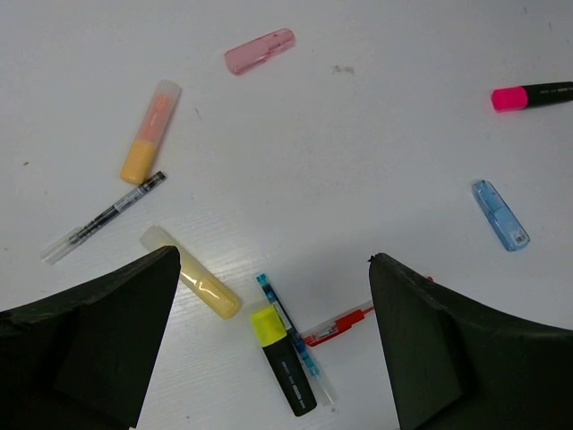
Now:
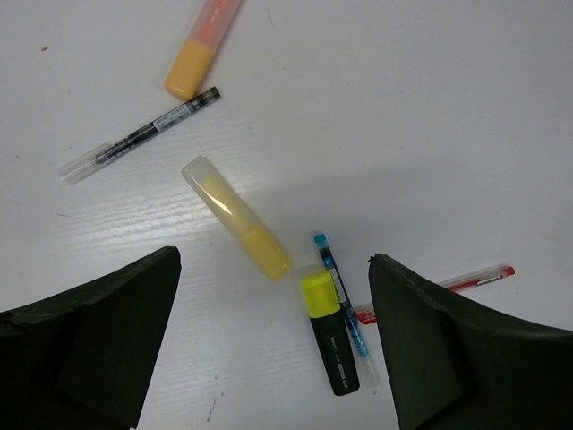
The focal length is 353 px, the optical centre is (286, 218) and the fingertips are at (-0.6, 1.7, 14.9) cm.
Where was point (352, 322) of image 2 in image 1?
[300, 346]
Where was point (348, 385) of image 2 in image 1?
[305, 405]
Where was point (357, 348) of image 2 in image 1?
[309, 368]
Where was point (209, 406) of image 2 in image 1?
out of view
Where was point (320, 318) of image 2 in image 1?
[270, 345]
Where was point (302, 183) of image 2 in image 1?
[240, 235]
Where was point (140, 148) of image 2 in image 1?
[106, 227]
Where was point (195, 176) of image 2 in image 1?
[151, 242]
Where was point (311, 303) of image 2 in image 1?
[260, 333]
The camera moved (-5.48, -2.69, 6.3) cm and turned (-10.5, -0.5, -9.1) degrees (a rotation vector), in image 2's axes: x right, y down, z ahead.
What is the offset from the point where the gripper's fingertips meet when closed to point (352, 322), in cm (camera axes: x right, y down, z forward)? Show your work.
Match in image 1: (300, 346)
Lens distortion: small
Without the rotation = (300, 346) rotated by (10.5, 0.5, 9.1) degrees = (288, 278)
Shift in x = 288 - 352 = -64 px
Pixels from centre = 288 - 286 = 2 px
Depth = (focal length * move right - pixels from centre * move ahead) / shift = (353 * (-5.48) - 2 * 6.3) / (-64) = (-1934.44 - 12.6) / (-64) = -1947.04 / (-64) = 30.4 cm
Right of the camera = (x - centre x) * depth / focal length = (352 - 286) * 30.4 / 353 = 5.7 cm
Down from the camera = (y - centre y) * depth / focal length = (322 - 218) * 30.4 / 353 = 9.0 cm
Offset = (right, down, depth) - fingertips = (5.7, 9.0, 30.4) - (-0.6, 1.7, 14.9) = (6.3, 7.3, 15.5) cm
Between the fingers? no
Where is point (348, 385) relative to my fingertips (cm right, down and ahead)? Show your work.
Match in image 1: (305, 405)
Lens distortion: small
Without the rotation = (305, 405) rotated by (10.5, 0.5, 9.1) degrees = (284, 330)
Shift in x = 284 - 348 = -64 px
Pixels from centre = 284 - 286 = -2 px
Depth = (focal length * move right - pixels from centre * move ahead) / shift = (353 * (-5.48) - (-2) * 6.3) / (-64) = (-1934.44 - (-12.6)) / (-64) = -1921.84 / (-64) = 30.0 cm
Right of the camera ≈ 5.3 cm
Down from the camera ≈ 14.4 cm
Offset = (right, down, depth) - fingertips = (5.3, 14.4, 30.0) - (-0.6, 1.7, 14.9) = (5.9, 12.7, 15.1) cm
Between the fingers? no
